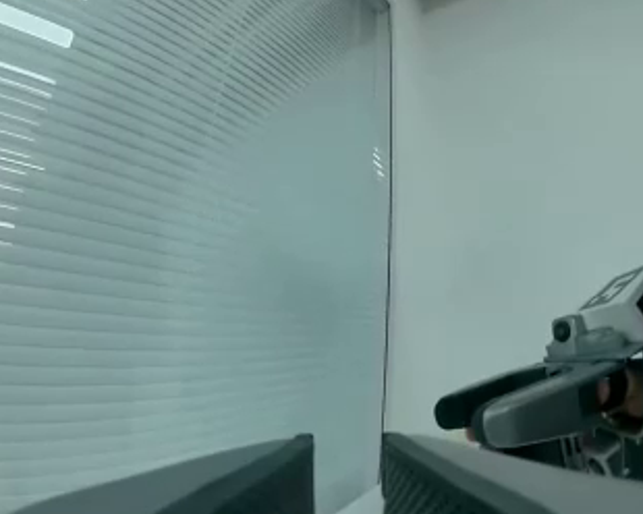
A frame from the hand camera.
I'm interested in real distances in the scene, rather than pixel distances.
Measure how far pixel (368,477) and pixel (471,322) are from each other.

around 49.2 centimeters

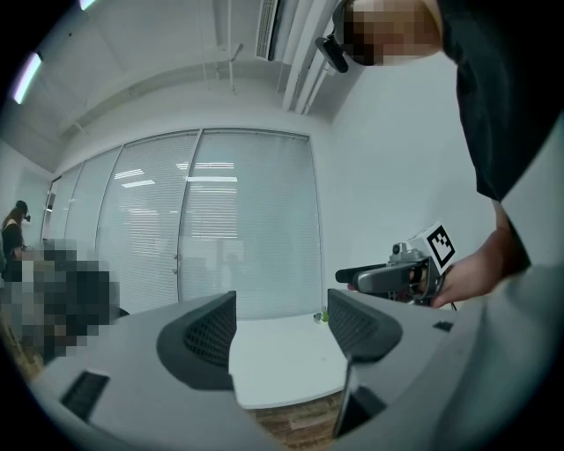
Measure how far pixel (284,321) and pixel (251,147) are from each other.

around 138.8 centimeters

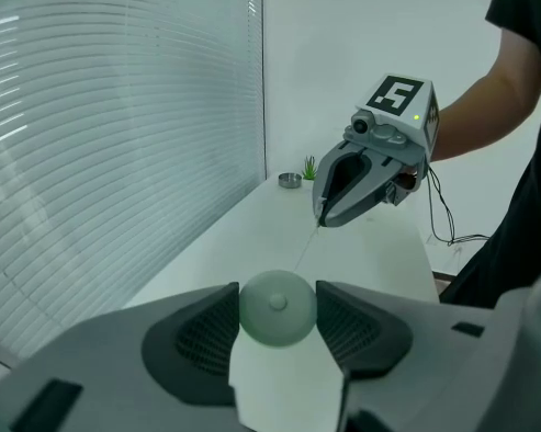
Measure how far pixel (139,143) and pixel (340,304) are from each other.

around 42.2 centimeters

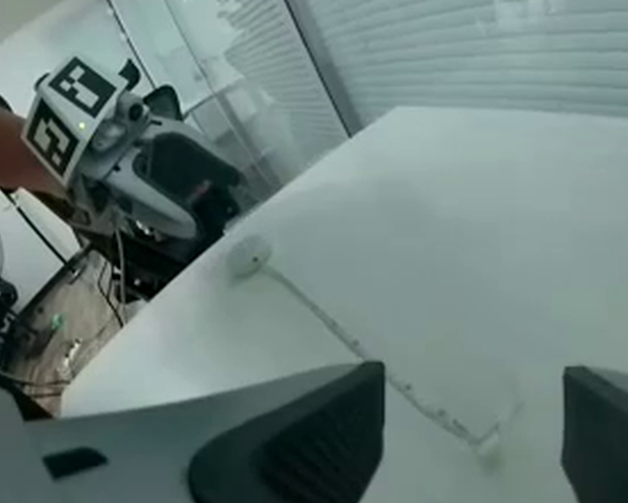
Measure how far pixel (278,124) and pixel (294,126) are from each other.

around 11.3 centimeters

